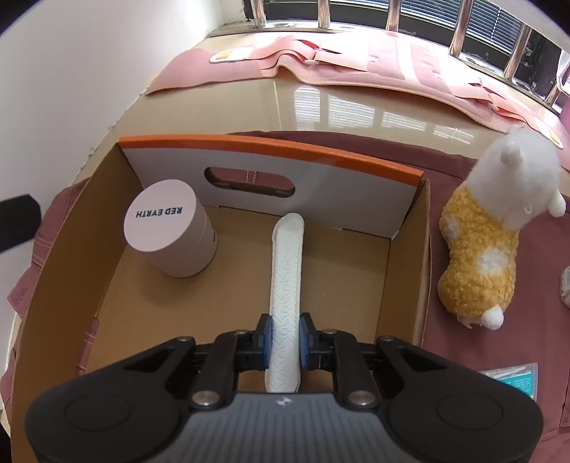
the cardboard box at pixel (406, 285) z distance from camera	13.3 centimetres
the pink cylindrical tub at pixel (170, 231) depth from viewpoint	14.9 centimetres
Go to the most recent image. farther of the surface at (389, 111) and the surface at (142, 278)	The surface at (389, 111)
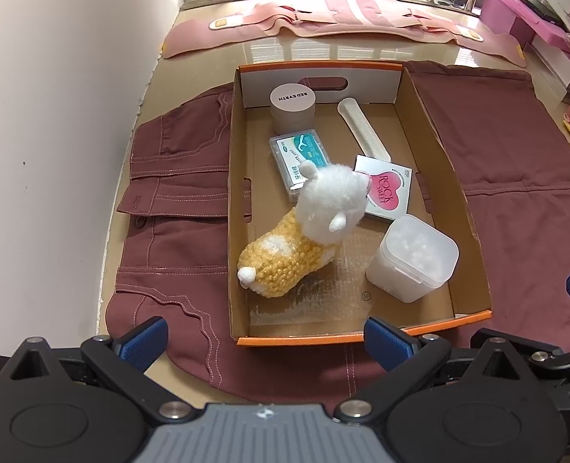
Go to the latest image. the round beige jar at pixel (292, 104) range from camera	34.4 centimetres
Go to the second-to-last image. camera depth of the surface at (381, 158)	21.0 centimetres
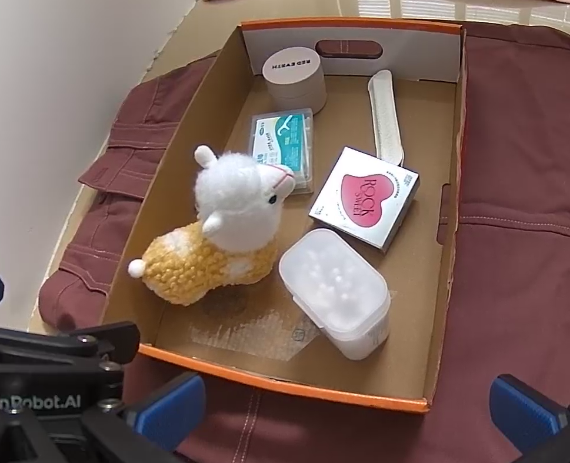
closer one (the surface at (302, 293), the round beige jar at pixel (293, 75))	The surface at (302, 293)
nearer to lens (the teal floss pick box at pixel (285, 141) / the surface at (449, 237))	The surface at (449, 237)
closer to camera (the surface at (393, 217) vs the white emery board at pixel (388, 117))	The surface at (393, 217)
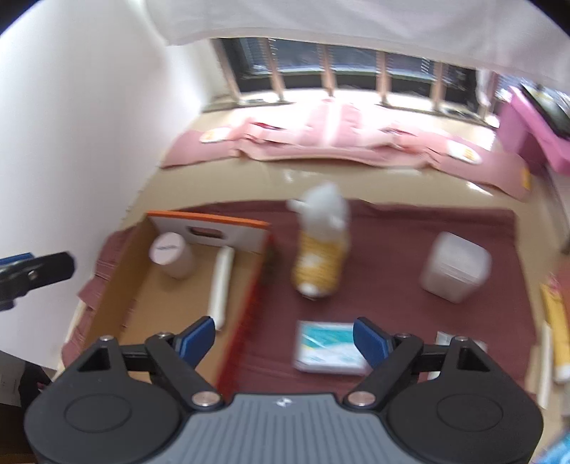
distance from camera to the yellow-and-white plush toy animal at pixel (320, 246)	31.2 centimetres
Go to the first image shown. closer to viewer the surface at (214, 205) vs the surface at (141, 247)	The surface at (141, 247)
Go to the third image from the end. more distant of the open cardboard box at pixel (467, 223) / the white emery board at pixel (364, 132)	The white emery board
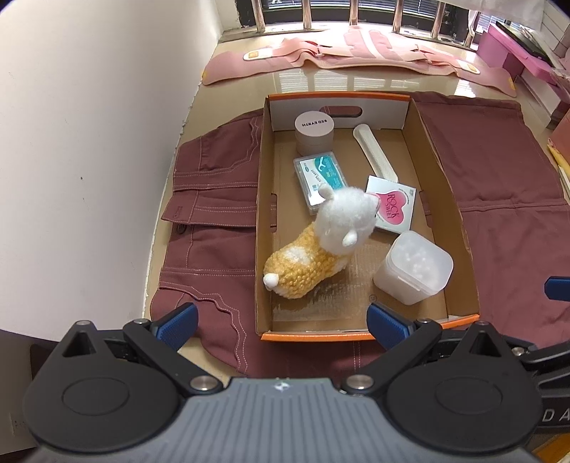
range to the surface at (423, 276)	22.0 centimetres
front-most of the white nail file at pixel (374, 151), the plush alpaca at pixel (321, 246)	The plush alpaca
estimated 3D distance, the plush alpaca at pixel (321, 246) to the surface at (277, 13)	77.2 centimetres
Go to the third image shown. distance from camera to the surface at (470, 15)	45.6 centimetres
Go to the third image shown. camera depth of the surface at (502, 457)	24.0 centimetres
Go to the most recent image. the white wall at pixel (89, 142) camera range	22.1 centimetres
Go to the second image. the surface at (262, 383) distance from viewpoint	26.0 centimetres
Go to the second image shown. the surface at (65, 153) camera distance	26.0 centimetres
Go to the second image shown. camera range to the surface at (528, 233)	32.2 centimetres
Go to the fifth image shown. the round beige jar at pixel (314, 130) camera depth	33.8 centimetres
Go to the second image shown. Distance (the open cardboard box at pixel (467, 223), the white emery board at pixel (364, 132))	17.3 centimetres
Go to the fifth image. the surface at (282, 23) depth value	60.9 centimetres
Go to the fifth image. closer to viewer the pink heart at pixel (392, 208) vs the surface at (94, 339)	The surface at (94, 339)
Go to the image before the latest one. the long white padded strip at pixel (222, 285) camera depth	35.7 centimetres
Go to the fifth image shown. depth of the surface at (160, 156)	38.3 centimetres
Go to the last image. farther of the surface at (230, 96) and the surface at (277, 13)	The surface at (277, 13)
